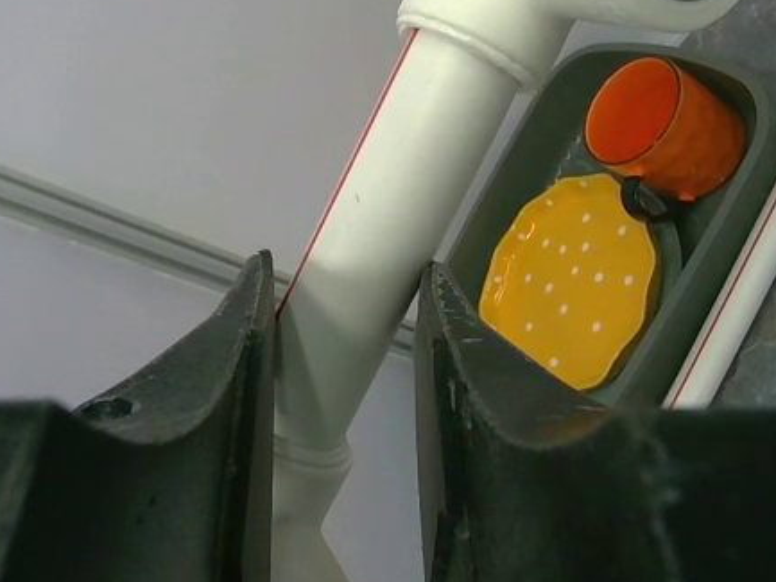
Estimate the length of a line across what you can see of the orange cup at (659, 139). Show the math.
Physical span ≈ 8.0 cm
Edge pixels: (633, 176), (701, 83)
Span in the image = √((701 - 633)² + (176 - 83)²) = 115 px
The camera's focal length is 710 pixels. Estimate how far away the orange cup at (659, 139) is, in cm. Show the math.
Depth = focal length × physical span / span in the image = 710 × 8.0 / 115 = 49.4 cm
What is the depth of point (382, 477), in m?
0.628
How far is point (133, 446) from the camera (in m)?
0.043
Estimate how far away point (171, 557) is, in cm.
5.7
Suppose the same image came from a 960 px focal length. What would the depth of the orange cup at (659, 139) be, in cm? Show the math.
Depth = focal length × physical span / span in the image = 960 × 8.0 / 115 = 66.8 cm
